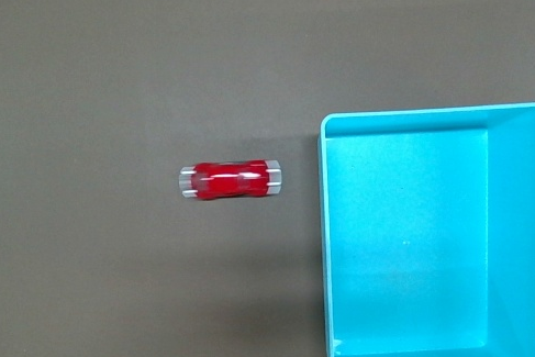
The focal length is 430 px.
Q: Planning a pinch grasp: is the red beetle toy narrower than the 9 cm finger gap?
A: yes
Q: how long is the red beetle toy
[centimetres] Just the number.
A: 12.9
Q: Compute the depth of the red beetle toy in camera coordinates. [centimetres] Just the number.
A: 51.1
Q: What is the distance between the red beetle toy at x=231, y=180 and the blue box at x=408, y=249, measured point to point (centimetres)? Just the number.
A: 25.2
